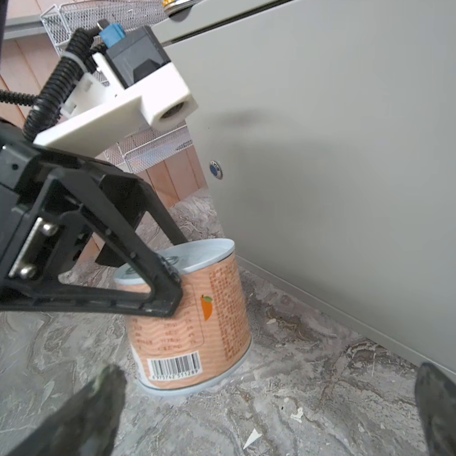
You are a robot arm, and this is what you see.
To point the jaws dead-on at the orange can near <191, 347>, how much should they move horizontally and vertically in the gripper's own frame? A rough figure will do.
Move 4 cm left and 5 cm down.

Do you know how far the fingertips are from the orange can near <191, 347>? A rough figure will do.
Around 8 cm, I'd say.

